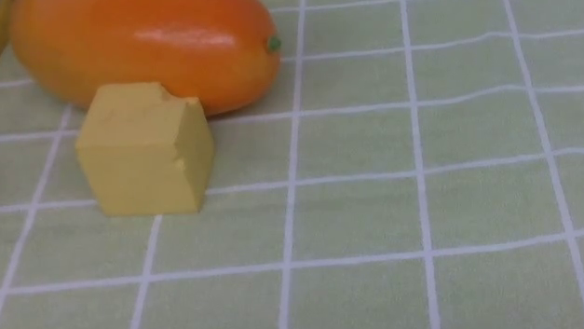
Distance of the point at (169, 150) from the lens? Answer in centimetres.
29.7
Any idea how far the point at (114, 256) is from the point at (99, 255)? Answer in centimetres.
0.5
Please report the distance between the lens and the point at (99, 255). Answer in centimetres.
30.8
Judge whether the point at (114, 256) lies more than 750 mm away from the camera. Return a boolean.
False
